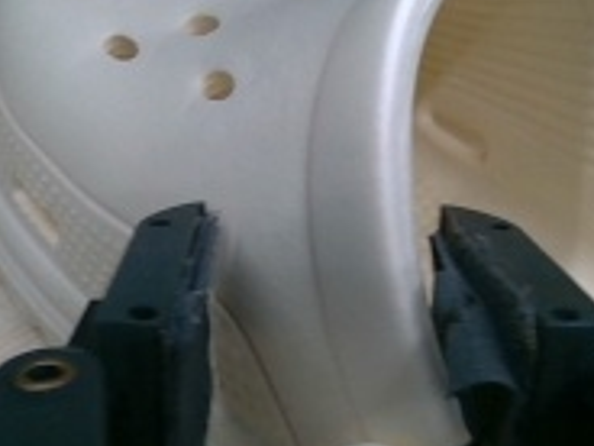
[INFO] the point at (185, 105) observed depth: 12.9 centimetres
[INFO] more distant: the point at (476, 134) or the point at (79, 279): the point at (476, 134)
[INFO] estimated depth of the point at (266, 370): 10.5 centimetres
[INFO] the point at (330, 395)-the point at (69, 386) closer to camera: the point at (69, 386)
[INFO] camera-to-point at (382, 205) distance: 9.0 centimetres
